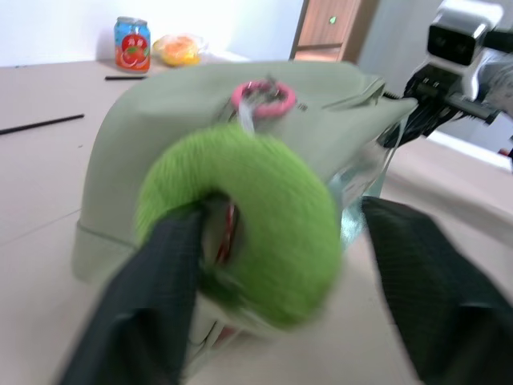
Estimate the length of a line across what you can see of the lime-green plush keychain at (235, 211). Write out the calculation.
Actual size ≈ 6.5 cm
Opposite edges: (164, 152), (330, 291)
Apparent size = √((330 − 164)² + (291 − 152)²) = 217 px
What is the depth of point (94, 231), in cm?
13.2
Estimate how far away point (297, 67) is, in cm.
16.3
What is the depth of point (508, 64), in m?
0.315
